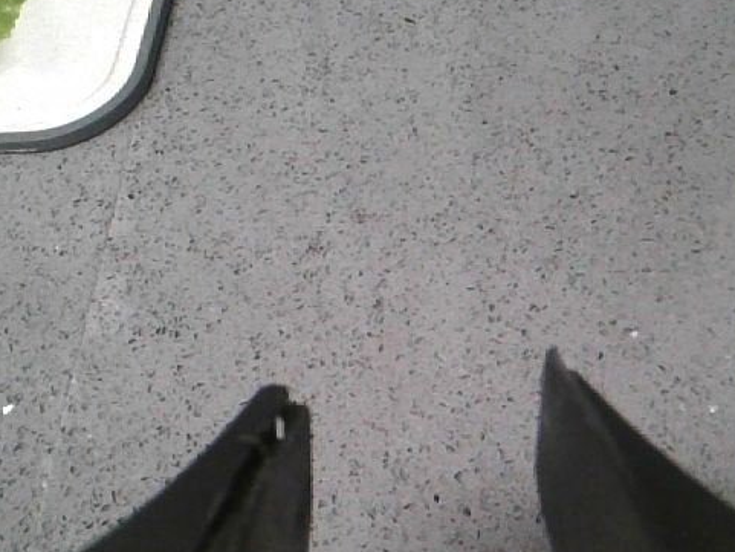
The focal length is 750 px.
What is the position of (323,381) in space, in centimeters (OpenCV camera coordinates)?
(-1.5, 3.6, 26.6)

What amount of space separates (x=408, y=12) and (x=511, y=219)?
0.425 ft

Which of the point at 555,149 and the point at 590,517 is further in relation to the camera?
the point at 555,149

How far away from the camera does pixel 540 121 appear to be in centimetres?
31.6

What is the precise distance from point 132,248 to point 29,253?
0.040m

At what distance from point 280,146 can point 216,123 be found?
0.033 metres

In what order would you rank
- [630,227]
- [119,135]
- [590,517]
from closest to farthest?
[590,517], [630,227], [119,135]

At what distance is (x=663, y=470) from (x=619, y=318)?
7.55 inches

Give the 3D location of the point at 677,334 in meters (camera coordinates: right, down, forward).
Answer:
(0.108, 0.020, 0.261)

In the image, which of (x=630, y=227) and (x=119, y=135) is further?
(x=119, y=135)

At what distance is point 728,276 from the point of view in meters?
0.270

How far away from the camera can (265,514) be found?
0.092 meters

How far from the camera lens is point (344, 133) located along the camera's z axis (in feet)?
1.057

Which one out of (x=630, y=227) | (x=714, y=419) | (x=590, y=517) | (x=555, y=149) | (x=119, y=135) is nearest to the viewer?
(x=590, y=517)

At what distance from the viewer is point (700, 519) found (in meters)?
0.074

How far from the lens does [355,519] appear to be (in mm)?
242

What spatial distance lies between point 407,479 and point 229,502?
170mm

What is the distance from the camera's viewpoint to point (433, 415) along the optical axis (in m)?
0.256

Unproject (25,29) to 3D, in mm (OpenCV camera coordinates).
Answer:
(-163, -118, 364)

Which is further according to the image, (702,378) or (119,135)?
(119,135)

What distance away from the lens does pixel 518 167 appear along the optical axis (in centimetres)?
30.4

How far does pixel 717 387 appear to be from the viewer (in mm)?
250

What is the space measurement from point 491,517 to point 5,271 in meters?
0.205
